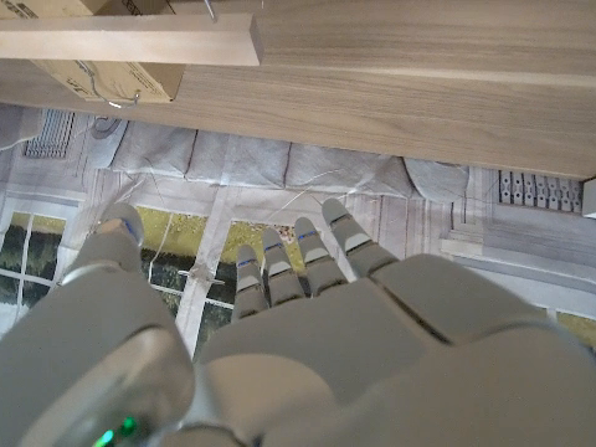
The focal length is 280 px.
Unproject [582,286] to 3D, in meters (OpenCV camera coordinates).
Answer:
(0.338, 0.071, 0.393)

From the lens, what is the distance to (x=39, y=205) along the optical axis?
1.717 ft

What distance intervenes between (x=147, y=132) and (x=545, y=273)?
65.6 centimetres

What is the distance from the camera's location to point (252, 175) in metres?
0.466

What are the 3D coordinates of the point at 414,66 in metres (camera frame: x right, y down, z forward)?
(0.105, -0.135, 0.282)

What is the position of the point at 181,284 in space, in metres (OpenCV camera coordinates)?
(-0.182, 0.088, 0.405)

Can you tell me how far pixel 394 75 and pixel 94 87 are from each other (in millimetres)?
317

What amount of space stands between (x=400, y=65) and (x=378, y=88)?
38mm

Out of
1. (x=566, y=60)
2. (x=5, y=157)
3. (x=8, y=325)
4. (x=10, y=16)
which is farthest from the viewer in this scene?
(x=5, y=157)

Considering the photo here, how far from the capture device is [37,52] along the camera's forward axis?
21.1 cm

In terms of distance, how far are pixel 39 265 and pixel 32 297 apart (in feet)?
0.207

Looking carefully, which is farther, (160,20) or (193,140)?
(193,140)

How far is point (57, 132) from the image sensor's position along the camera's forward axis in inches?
21.50

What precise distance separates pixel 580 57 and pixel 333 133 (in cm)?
23.6

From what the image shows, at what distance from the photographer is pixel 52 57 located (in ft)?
0.698

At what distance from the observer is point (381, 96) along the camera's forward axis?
12.98 inches

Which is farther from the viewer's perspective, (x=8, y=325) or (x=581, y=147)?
(x=8, y=325)

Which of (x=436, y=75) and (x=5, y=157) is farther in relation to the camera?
(x=5, y=157)

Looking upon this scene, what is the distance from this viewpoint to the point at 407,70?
288 millimetres

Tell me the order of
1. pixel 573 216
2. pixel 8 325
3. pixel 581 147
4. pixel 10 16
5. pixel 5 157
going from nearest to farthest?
pixel 10 16 → pixel 581 147 → pixel 573 216 → pixel 8 325 → pixel 5 157

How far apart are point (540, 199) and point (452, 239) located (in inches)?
4.98

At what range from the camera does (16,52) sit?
0.708 feet

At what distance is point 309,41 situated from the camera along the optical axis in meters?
0.271
